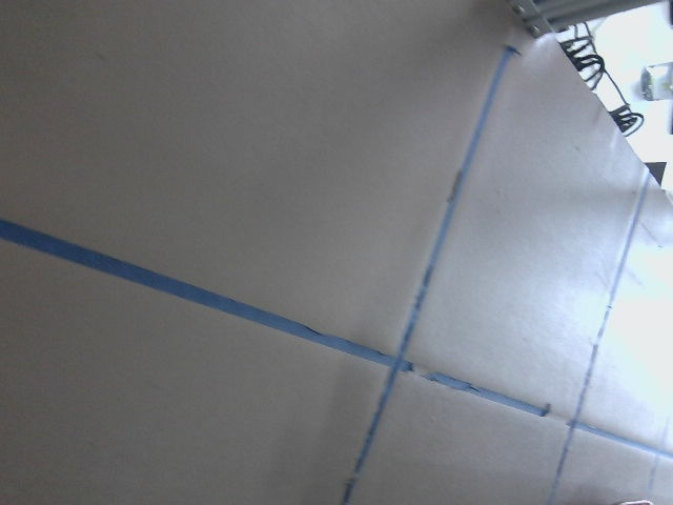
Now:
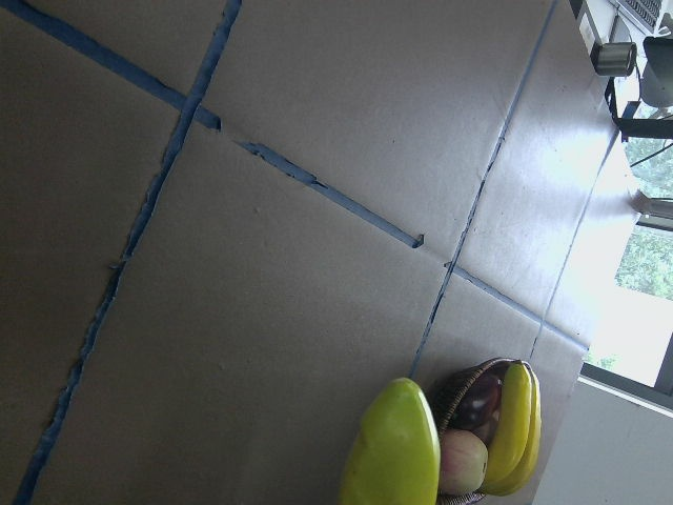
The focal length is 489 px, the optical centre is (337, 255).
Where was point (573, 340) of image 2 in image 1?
out of view
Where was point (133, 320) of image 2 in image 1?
out of view
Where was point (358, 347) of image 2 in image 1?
out of view
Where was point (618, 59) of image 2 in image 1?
out of view
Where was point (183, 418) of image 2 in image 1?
out of view
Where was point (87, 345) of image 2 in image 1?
out of view
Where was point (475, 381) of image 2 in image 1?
out of view
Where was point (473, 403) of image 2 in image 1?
out of view
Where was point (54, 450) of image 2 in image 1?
out of view
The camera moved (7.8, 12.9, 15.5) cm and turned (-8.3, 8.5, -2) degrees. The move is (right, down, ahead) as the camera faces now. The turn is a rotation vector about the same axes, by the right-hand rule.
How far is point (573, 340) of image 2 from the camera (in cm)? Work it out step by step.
In image 1: out of view, so can't triangulate
Depth ≈ 109.2 cm
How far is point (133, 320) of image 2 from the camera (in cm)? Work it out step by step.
In image 1: out of view, so can't triangulate
Depth ≈ 31.9 cm
